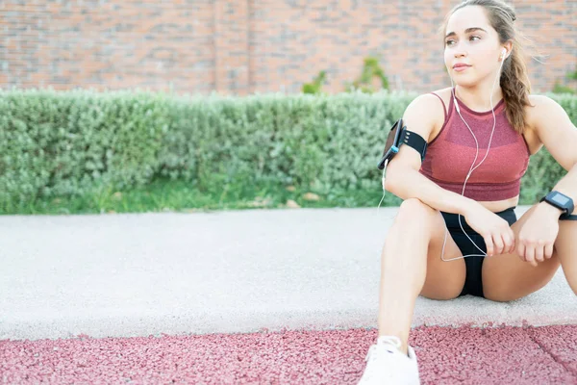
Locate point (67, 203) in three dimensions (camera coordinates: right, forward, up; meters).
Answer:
(-2.16, 5.16, -0.11)

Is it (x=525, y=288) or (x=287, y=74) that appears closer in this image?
(x=525, y=288)

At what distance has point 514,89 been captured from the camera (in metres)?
2.41

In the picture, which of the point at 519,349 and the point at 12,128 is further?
the point at 12,128

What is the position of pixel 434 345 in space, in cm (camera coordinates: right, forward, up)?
(64, 233, -67)

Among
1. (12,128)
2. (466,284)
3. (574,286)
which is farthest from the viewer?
(12,128)

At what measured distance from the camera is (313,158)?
213 inches

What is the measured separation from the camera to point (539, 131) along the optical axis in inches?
93.9

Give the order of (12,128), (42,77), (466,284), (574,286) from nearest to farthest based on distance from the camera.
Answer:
(574,286), (466,284), (12,128), (42,77)

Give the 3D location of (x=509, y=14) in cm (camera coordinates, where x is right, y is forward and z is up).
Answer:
(99, 236, 79)

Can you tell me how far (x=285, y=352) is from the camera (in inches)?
89.5

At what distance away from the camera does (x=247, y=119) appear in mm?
5504

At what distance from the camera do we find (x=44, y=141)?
16.5 feet

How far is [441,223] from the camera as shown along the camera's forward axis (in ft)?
7.16

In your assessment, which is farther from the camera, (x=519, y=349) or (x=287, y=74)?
(x=287, y=74)

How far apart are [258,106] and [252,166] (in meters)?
0.63

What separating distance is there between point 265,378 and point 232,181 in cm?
368

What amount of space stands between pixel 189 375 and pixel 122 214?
10.6 feet

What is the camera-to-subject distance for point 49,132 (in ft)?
16.7

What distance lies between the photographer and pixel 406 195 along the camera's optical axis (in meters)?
2.21

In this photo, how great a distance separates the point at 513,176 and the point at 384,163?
0.62 m

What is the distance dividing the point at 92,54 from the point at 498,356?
7894mm

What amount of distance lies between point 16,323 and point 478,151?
2.25m
